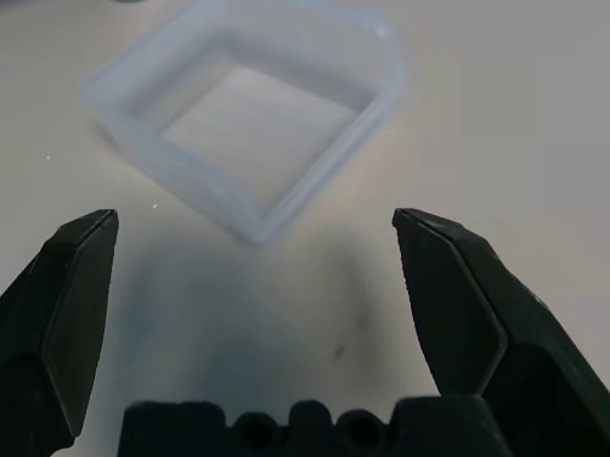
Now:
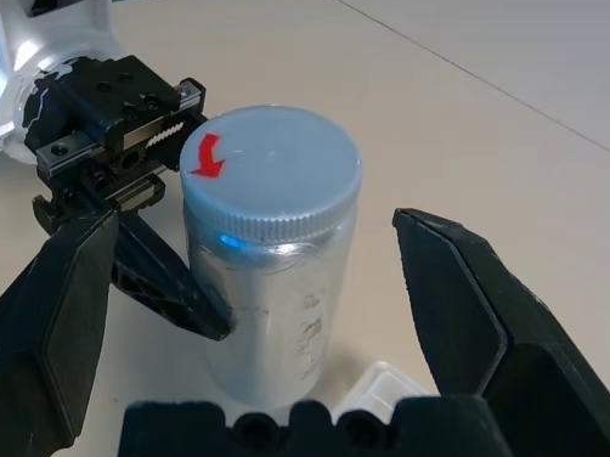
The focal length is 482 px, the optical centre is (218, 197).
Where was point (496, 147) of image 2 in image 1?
out of view
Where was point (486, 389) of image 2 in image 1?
on the gripper
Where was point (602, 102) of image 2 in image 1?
out of view
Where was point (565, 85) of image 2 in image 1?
out of view
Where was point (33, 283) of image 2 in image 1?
on the gripper
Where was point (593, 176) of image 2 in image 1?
out of view
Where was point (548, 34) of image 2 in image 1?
out of view
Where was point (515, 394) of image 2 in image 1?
on the gripper
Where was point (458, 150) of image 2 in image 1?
out of view
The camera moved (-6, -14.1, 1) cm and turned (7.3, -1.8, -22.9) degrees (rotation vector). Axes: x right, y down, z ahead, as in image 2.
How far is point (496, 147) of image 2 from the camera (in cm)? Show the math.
In image 1: out of view, so can't triangulate
Estimated depth ≈ 46.0 cm
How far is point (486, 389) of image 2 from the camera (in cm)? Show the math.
In image 1: it moves with the camera, so can't triangulate
Estimated depth ≈ 7.8 cm
